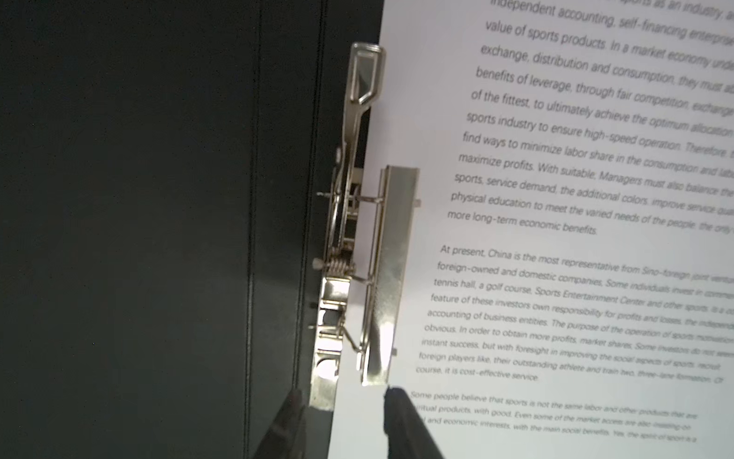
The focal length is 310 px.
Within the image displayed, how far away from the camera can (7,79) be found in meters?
0.093

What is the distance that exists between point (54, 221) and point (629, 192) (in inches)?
8.22

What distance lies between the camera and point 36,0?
8.8 cm

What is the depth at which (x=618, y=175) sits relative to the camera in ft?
0.389

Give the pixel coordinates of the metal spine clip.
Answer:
(365, 266)

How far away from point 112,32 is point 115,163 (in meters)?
0.038

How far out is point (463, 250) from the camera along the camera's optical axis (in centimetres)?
12.1

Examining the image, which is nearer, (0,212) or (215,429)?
(0,212)

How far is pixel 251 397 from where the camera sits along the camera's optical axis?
0.437 ft

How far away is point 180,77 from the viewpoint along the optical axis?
9.8cm

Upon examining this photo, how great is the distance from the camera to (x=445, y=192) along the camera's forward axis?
4.49 inches

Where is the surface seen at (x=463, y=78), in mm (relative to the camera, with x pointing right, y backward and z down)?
(32, -106, -47)

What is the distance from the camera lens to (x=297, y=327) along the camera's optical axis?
0.412ft

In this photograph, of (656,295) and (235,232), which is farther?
(656,295)

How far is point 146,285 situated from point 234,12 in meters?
0.096

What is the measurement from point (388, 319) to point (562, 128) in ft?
0.285

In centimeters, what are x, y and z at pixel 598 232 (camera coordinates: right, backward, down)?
(8.7, -12.4, 0.1)
